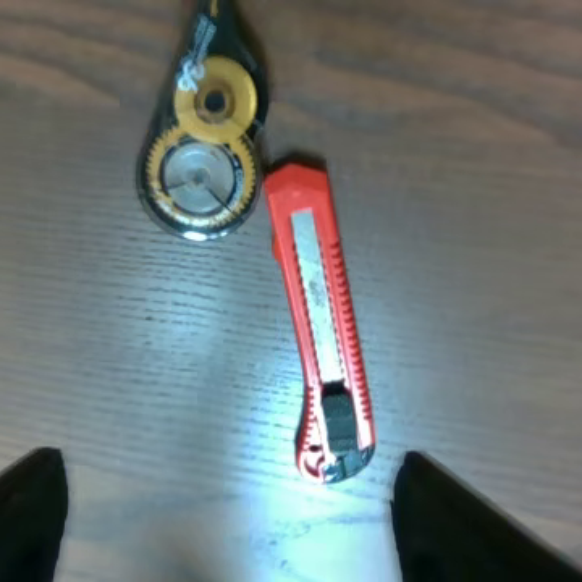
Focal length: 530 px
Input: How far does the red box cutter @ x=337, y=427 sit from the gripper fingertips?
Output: 142 mm
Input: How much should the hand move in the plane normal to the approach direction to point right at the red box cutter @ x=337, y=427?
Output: right: 48 mm, then down: 80 mm
